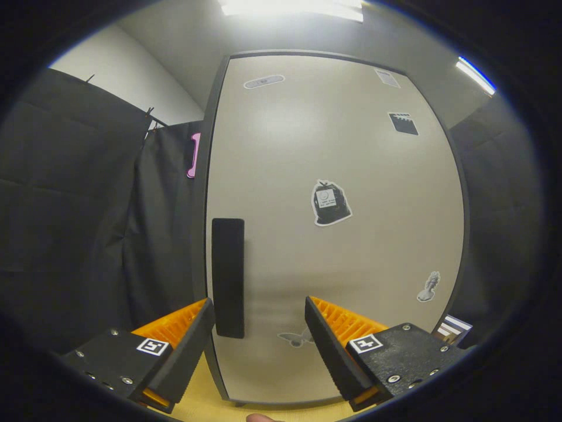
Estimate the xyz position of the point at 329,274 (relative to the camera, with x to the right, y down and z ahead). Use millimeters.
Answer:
(51, 74, 184)

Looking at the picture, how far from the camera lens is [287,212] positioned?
0.191 m

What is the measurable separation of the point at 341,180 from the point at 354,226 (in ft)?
0.183

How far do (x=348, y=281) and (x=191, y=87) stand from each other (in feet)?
9.989

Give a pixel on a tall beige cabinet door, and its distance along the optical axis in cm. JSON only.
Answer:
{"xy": [339, 234], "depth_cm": 18.8}

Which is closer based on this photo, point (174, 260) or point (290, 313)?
point (290, 313)

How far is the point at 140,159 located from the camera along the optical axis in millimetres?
1017

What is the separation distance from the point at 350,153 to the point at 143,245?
1.119 m

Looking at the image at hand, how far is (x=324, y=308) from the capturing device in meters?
0.122

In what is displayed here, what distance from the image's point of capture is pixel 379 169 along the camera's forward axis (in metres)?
0.195

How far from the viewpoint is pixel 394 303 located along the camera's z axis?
0.176 m

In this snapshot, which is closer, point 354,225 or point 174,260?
point 354,225

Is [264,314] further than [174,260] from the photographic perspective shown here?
No

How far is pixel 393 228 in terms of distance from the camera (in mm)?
188

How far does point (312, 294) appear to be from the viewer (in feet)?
0.596

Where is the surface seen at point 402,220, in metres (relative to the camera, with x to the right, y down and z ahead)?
(0.140, 0.011, 0.188)

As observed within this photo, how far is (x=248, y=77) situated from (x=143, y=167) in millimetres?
1139

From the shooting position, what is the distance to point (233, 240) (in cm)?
16.4
